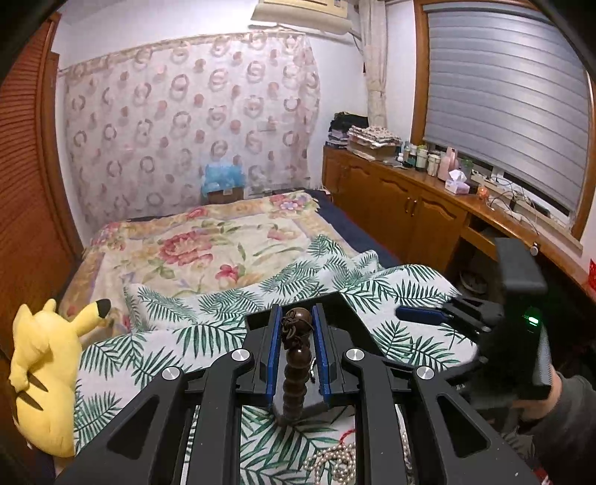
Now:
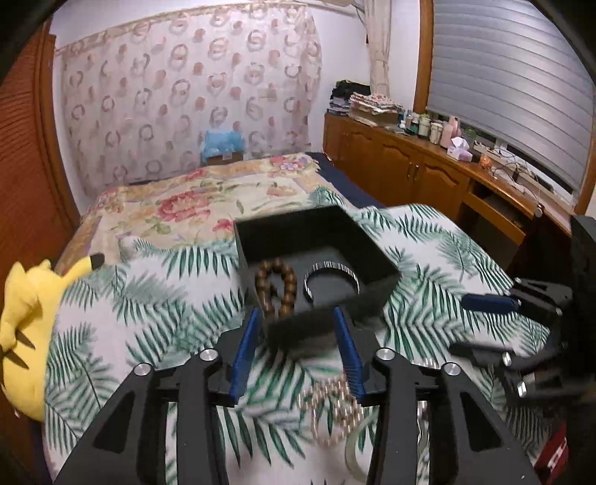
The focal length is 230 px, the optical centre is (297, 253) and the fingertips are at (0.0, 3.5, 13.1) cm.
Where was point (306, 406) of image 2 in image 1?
[311, 467]
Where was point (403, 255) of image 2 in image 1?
[398, 329]
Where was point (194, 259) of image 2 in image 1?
[206, 338]
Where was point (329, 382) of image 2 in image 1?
[329, 450]
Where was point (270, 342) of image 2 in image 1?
[280, 420]
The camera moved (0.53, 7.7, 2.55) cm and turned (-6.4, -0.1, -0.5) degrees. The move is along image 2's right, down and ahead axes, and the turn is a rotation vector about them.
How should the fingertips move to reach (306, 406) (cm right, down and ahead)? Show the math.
Match in image 1: (311, 467)
Lens distortion: too large to triangulate
Estimated depth ≈ 15.5 cm
Right of the camera ≈ 0.7 cm
Down from the camera ≈ 12.3 cm
Offset = (right, down, depth) - fingertips = (0.7, 12.3, 15.5) - (0.0, 3.5, 13.1) = (0.7, 8.8, 2.4) cm
If I closed now, would that point be between the fingertips? no
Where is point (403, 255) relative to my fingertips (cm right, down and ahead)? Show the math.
Match in image 1: (398, 329)
Lens distortion: too large to triangulate
Estimated depth ≈ 29.7 cm
Right of the camera ≈ 14.8 cm
Down from the camera ≈ 0.2 cm
Offset = (right, down, depth) - fingertips = (14.8, 0.2, 29.7) - (0.0, 3.5, 13.1) = (14.8, -3.3, 16.6) cm
If I closed now, would that point be between the fingertips? no
